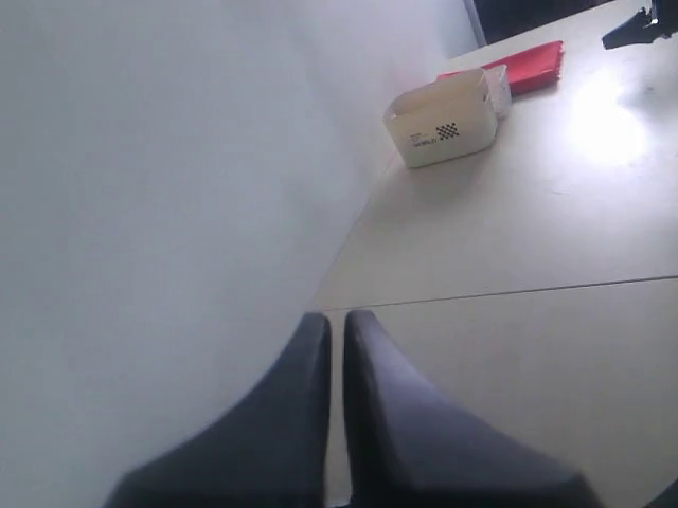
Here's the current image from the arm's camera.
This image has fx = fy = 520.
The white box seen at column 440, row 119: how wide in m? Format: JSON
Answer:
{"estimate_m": 0.24}
